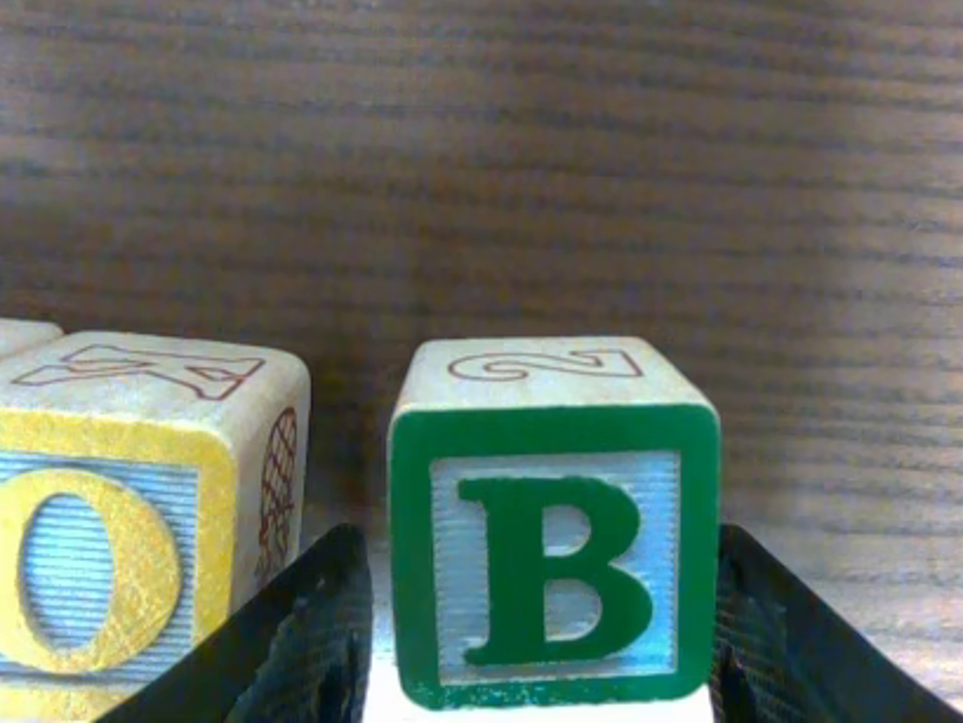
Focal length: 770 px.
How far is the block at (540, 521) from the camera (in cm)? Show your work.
Real span ≈ 3.0 cm
Endpoints: (392, 525), (714, 518)
Span in the image = √((714 - 392)² + (525 - 518)²) = 322 px
Depth = focal length · real span / span in the image = 770 · 3.0 / 322 = 7.2 cm
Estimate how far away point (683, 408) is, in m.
0.069
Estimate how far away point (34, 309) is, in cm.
9.3
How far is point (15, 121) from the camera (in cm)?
9.0
